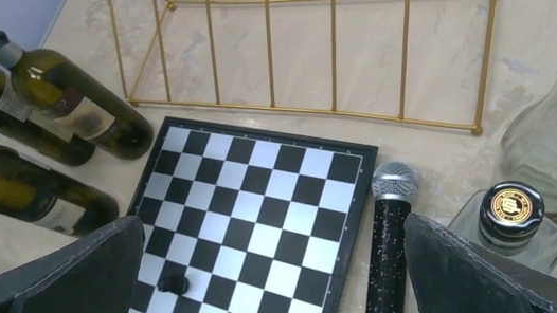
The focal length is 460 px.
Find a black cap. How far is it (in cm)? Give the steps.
Pixel: (514, 210)
Edge pixels: (502, 240), (521, 183)
Size in pixels = √((521 - 502)² + (240 - 183)²) = 60 px
Real size ≈ 3.1 cm
Depth = focal length × real size / size in pixels = 460 × 3.1 / 60 = 23.8 cm
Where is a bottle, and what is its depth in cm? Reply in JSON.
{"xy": [5, 182], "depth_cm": 50.4}
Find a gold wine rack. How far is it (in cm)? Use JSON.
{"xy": [171, 2], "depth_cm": 78.9}
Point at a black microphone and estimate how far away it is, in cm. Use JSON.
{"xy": [395, 181], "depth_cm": 49.0}
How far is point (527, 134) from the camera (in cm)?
32.9
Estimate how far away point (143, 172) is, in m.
0.650
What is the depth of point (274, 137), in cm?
59.4
